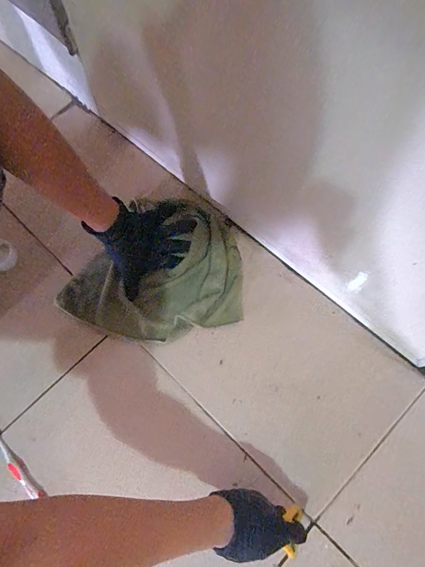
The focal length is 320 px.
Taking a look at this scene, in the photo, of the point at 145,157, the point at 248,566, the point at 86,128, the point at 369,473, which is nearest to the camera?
the point at 248,566

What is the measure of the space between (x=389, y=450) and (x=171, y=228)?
474 millimetres

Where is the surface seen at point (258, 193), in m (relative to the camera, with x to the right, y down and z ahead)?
(0.061, -0.121, 0.483)

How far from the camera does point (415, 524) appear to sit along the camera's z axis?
1.391 ft

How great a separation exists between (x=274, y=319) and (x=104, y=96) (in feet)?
1.54

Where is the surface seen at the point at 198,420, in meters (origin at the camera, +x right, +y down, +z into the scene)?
(-0.023, 0.207, 0.461)

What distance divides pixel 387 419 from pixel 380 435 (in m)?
0.03

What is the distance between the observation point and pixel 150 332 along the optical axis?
0.50 metres

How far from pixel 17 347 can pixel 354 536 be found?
1.862ft

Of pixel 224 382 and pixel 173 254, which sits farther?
pixel 173 254

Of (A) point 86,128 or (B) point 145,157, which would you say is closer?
(B) point 145,157

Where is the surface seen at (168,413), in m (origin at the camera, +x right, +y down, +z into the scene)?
(-0.068, 0.199, 0.466)

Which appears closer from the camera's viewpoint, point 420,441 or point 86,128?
point 420,441

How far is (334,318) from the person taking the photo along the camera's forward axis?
52.0 centimetres

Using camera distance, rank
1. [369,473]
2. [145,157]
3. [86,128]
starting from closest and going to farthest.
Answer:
[369,473] → [145,157] → [86,128]

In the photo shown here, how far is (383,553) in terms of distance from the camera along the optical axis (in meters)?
0.40

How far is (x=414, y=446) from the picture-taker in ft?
1.51

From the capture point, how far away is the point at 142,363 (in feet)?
1.60

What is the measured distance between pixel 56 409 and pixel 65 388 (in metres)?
0.03

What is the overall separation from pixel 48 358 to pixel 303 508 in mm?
438

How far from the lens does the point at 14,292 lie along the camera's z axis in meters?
0.52

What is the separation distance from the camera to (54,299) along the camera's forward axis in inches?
20.48

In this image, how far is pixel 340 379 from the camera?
485mm
